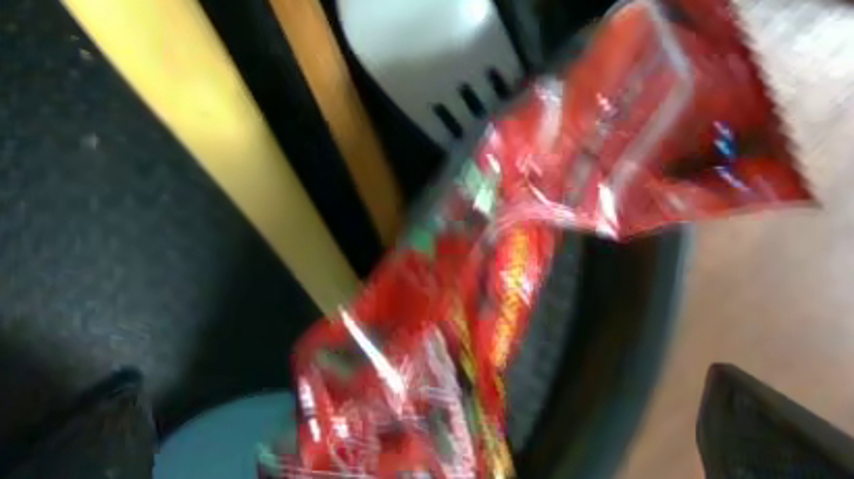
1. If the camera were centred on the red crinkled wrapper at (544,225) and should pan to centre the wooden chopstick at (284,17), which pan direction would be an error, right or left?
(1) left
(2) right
2
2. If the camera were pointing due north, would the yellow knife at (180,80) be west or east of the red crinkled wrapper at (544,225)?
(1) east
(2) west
2
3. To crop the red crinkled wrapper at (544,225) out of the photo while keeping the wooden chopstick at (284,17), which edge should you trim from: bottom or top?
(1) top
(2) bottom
2
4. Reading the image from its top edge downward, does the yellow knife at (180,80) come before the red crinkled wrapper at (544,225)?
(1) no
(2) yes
2
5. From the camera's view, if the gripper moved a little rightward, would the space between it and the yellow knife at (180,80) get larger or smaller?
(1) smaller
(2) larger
2
